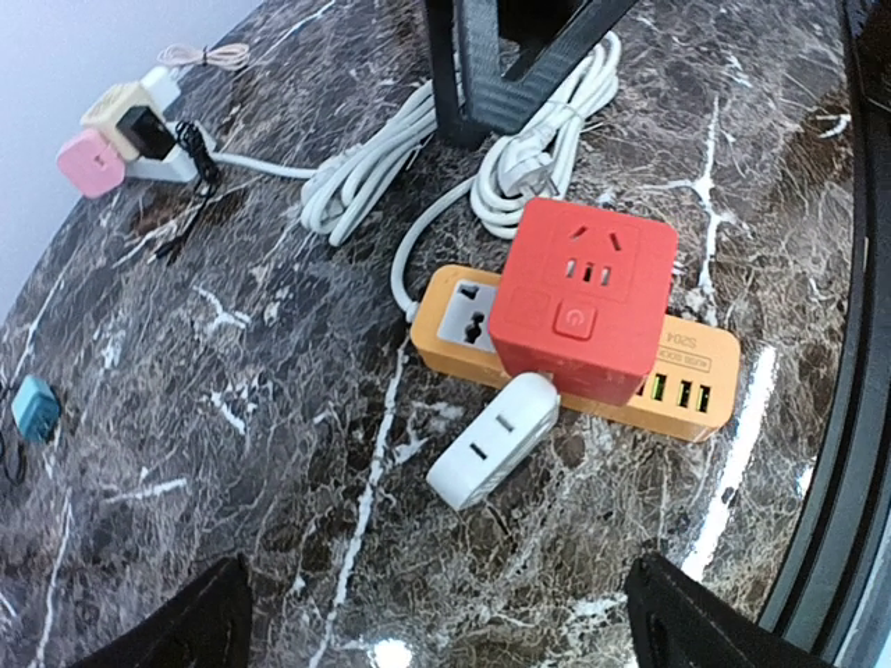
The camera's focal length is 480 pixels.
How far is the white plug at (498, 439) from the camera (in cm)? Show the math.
Physical size ≈ 5.4 cm
Edges: (443, 499), (550, 384)
Size in pixels = sqrt((550 - 443)^2 + (499 - 384)^2) = 157 px
Depth = focal length * physical size / size in pixels = 480 * 5.4 / 157 = 16.5 cm
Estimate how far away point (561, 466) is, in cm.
22.2
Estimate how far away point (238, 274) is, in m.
0.32
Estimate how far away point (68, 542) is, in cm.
26.8
